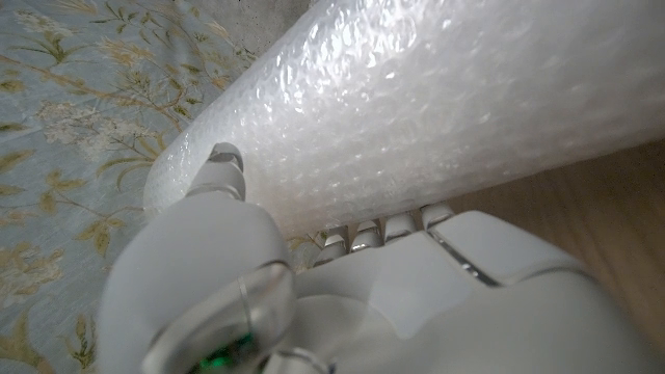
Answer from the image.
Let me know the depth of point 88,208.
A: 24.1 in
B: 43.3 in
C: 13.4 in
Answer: C
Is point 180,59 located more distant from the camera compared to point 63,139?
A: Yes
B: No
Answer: A
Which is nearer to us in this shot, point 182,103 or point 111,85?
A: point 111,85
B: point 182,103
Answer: A
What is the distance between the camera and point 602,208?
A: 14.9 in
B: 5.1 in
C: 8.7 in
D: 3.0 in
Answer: B
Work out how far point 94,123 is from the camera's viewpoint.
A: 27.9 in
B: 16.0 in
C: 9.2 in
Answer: B
